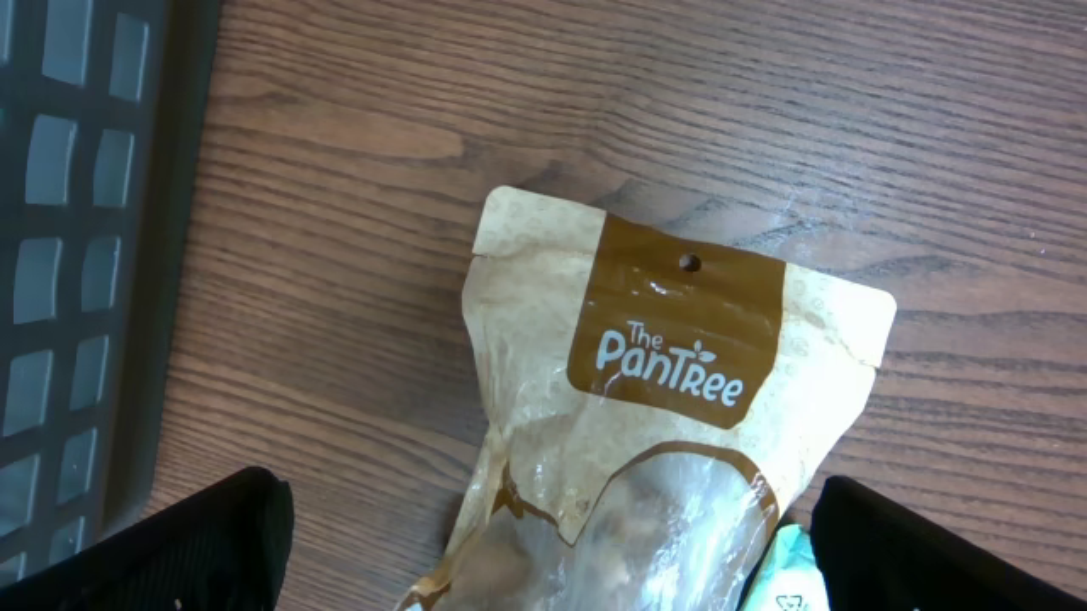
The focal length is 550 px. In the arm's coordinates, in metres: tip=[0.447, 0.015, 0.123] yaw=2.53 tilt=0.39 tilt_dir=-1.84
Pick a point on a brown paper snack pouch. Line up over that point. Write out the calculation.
Brown paper snack pouch: at (676, 353)
Spot straight below the gripper: (579, 385)
Gap right in the image ≈ 0.032 m
Gap up in the image ≈ 0.010 m
Image right, in the arm's axes = (cos(yaw), sin(yaw)) = (cos(2.53), sin(2.53)) = (-0.819, 0.574)
Image up, in the arm's axes = (-sin(yaw), cos(yaw)) = (-0.574, -0.819)
Move = gap right × image right + gap up × image up = 0.032 × (-0.819, 0.574) + 0.010 × (-0.574, -0.819) = (-0.032, 0.010) m
New position = tip + move = (0.447, 0.015) + (-0.032, 0.010) = (0.415, 0.025) m
Distance to move = √((-0.032)² + 0.010²) = 0.034 m
Lined up to begin with (within 0.02 m)? 0.034 ≥ 0.02, so no
